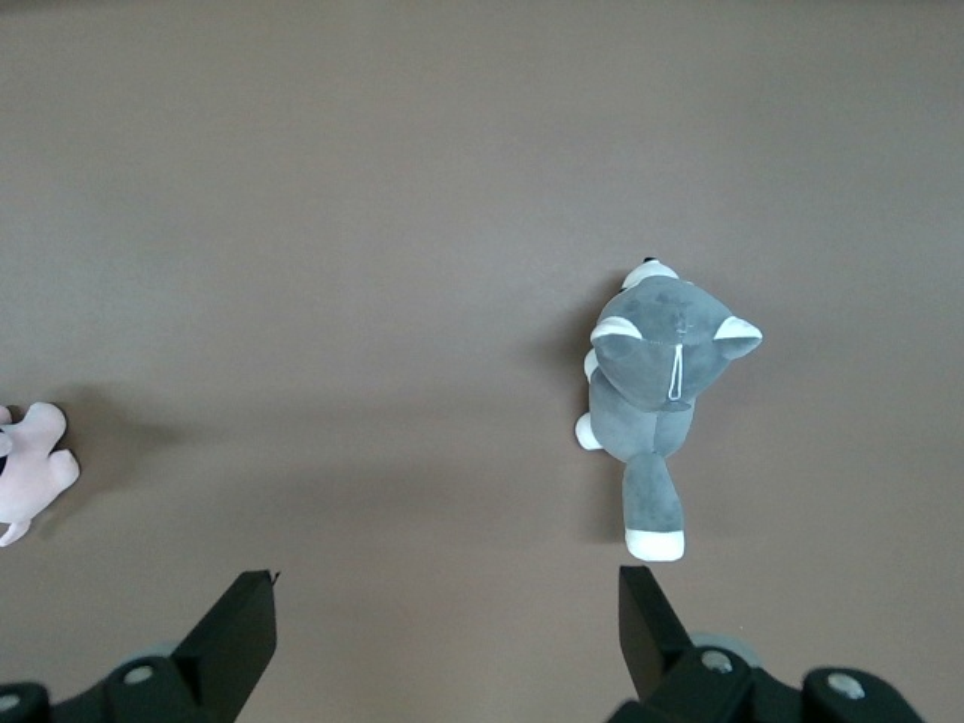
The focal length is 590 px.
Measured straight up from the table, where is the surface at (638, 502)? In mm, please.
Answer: ~104 millimeters
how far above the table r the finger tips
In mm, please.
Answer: ~460 millimeters
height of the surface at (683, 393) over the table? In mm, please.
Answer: ~133 millimeters
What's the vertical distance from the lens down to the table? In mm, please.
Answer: ~619 millimeters
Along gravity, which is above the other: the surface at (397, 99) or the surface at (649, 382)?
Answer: the surface at (649, 382)
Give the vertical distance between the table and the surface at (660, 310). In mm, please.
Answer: ~145 millimeters
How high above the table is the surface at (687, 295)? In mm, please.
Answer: ~136 millimeters
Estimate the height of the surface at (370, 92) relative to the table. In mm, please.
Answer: ~0 millimeters
